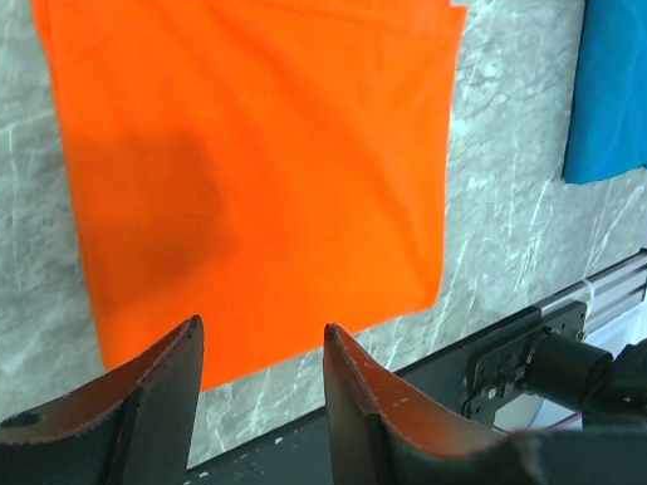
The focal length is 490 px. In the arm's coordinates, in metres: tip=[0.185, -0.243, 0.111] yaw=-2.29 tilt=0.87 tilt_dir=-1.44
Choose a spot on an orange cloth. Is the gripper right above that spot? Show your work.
Orange cloth: pixel (254, 114)
Going straight down, the gripper lands at: (146, 270)
Offset right in the image ≈ 0.055 m
Offset up in the image ≈ 0.067 m
Image right, in the arm's axes = (cos(yaw), sin(yaw)) = (cos(-2.29), sin(-2.29)) = (-0.659, -0.752)
Image up, in the arm's axes = (-sin(yaw), cos(yaw)) = (0.752, -0.659)
Move = offset right * image right + offset up * image up = 0.055 * (-0.659, -0.752) + 0.067 * (0.752, -0.659) = (0.014, -0.086) m
Target = tip + move = (0.185, -0.243) + (0.014, -0.086) = (0.199, -0.329) m
Distance to move = sqrt(0.014^2 + (-0.086)^2) = 0.087 m
Lined up (within 0.02 m)? 0.087 >= 0.02, so no
